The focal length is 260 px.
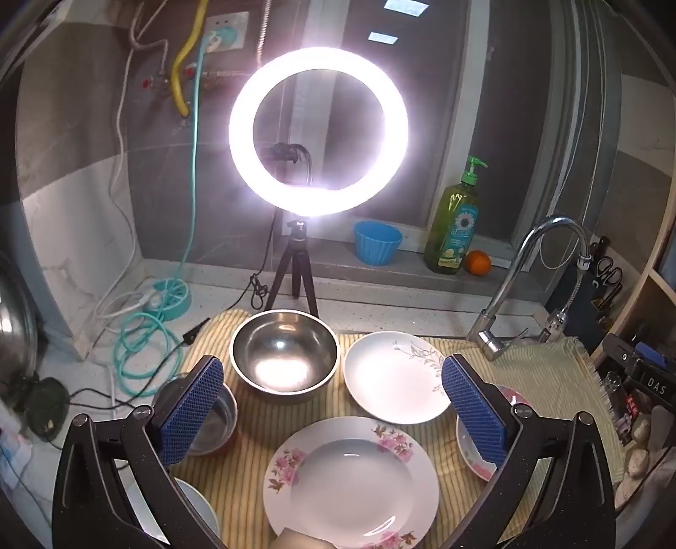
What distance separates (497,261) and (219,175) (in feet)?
2.558

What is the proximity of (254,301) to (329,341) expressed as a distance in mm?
254

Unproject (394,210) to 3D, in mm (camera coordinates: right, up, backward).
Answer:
(157, 178, -637)

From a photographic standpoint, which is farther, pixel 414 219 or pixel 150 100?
pixel 414 219

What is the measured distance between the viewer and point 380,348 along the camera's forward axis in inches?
16.89

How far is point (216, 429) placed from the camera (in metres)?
0.267

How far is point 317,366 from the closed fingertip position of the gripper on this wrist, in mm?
250

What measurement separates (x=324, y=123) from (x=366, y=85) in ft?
0.728

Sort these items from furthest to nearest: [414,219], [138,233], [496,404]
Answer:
[414,219], [138,233], [496,404]

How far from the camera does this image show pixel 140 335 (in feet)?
1.309

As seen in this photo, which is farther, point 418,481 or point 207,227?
point 207,227

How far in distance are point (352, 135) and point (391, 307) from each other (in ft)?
1.354

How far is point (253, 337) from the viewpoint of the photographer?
35.6 centimetres

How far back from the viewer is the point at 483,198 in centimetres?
63.5

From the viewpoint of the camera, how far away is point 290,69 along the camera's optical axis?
0.836ft

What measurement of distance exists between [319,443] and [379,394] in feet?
0.419

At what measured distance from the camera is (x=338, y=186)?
38.1 centimetres

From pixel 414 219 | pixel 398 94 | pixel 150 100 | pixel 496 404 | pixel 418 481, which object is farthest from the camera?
pixel 414 219

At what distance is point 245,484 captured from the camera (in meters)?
0.224

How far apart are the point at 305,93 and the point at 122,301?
0.618 m

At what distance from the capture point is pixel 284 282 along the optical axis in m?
0.568

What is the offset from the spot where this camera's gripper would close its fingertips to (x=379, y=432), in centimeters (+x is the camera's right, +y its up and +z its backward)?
(5.8, -15.9, -15.7)

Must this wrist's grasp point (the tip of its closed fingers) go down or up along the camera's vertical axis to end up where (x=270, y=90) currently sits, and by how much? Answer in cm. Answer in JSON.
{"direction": "up", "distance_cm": 28.9}

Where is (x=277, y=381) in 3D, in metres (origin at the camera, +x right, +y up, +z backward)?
(-0.079, -0.142, -0.341)

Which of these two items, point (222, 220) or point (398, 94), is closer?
point (398, 94)

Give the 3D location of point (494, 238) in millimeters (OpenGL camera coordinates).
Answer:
(513, 134, -711)

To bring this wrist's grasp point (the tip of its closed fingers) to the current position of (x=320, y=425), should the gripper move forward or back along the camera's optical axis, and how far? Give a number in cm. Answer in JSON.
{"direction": "forward", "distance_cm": 15.6}
